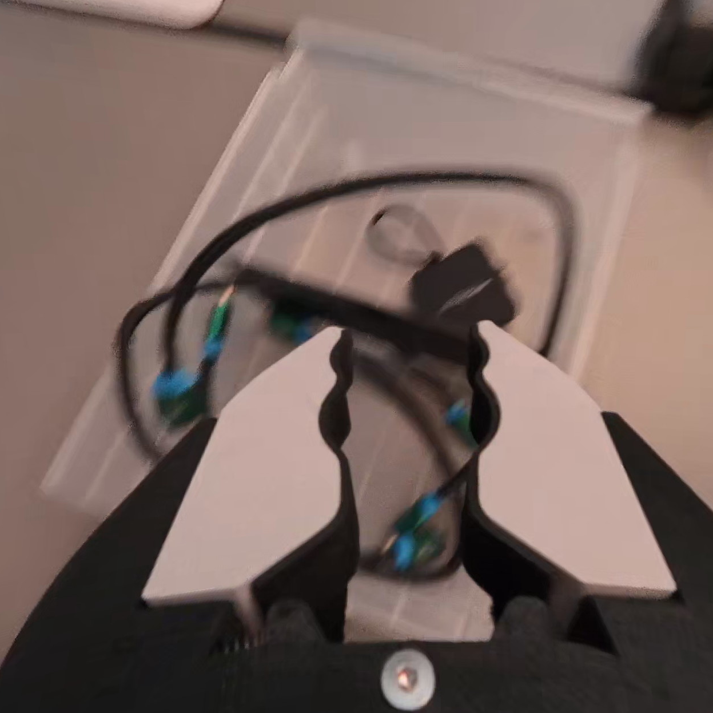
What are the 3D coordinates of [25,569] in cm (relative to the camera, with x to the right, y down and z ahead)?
(-20.3, 13.4, 32.1)

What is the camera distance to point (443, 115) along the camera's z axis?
0.293 meters

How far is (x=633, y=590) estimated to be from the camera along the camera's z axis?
0.058m

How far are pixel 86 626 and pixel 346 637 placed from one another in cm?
25.6

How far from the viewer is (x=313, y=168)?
340mm

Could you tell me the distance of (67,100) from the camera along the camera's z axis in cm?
43.4

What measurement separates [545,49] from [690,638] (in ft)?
1.511

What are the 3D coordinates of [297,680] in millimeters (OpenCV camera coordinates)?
(-6, 35, 51)

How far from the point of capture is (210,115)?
40.9cm

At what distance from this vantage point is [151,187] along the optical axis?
0.396m

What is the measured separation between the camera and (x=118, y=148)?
41.2cm

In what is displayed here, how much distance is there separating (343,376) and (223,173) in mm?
190

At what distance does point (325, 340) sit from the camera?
12.1cm

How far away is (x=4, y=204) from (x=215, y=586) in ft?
1.494
